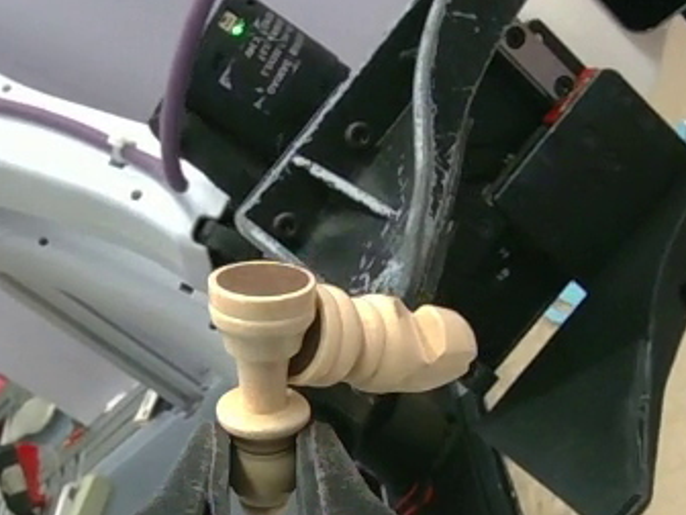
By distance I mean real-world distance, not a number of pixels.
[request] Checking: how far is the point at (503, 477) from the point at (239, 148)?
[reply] 317 mm
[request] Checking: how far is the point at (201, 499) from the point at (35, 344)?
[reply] 1018 mm
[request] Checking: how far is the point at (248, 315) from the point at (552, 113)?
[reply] 156 mm
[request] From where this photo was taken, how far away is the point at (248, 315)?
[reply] 130 mm
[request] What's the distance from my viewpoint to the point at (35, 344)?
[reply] 1051 mm
